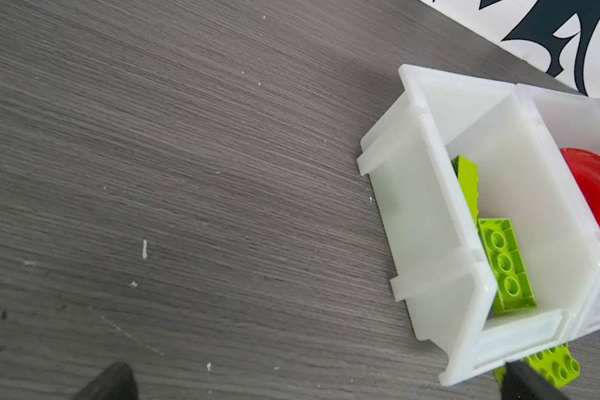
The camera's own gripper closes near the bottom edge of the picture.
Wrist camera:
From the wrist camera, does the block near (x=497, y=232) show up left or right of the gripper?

right

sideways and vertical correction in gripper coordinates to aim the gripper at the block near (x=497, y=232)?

right by 14.3 cm / down by 8.2 cm

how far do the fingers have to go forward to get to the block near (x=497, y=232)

17.7 cm

